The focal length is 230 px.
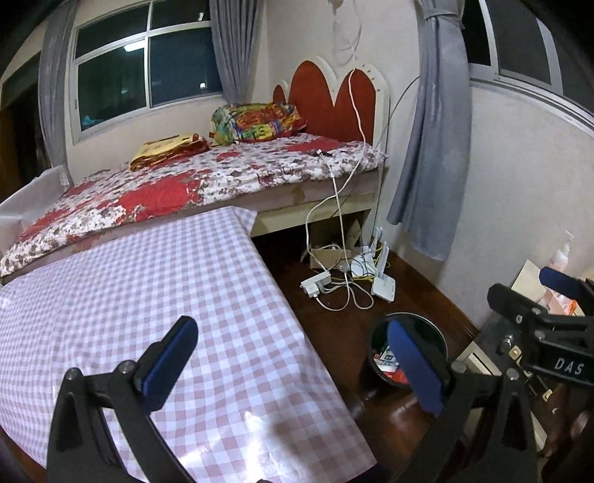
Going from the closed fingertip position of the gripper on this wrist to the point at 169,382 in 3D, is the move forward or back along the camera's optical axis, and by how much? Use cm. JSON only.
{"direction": "back", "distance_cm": 5.7}

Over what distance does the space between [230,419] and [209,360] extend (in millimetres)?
113

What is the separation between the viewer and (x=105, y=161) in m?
1.517

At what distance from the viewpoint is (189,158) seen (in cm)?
107.9

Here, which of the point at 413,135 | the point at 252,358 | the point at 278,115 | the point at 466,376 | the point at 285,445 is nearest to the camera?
the point at 466,376

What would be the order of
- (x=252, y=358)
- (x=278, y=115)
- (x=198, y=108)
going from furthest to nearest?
(x=198, y=108), (x=278, y=115), (x=252, y=358)

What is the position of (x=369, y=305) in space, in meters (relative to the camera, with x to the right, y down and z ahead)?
(0.338, 0.228, 0.921)

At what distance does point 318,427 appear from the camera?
18.9cm

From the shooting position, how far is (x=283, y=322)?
0.343m

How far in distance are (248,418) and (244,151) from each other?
3.994 ft

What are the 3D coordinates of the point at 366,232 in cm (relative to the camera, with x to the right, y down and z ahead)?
(41.8, -11.6, 120.3)

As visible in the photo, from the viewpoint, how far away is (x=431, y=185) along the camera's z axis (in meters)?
0.605

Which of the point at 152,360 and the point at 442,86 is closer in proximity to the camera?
the point at 152,360

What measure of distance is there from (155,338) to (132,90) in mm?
2413

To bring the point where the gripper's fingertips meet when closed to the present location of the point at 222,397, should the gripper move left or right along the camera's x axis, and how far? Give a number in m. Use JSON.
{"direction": "left", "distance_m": 0.083}

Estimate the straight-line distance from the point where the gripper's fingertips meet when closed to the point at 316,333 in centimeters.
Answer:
75.0

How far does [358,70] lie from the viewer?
2.677ft

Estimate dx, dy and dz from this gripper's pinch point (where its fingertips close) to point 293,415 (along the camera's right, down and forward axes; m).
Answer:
(0.003, 0.141, 0.071)

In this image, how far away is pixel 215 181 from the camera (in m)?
0.718

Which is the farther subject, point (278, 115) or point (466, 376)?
point (278, 115)

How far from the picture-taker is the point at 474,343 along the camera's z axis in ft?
1.280

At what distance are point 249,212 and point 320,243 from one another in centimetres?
56.2

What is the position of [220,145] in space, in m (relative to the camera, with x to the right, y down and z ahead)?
(-0.464, -0.710, 1.325)

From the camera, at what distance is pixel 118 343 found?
29.9 cm

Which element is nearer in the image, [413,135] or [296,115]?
[413,135]

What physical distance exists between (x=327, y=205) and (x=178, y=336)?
0.911m

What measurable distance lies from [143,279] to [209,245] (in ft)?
0.604
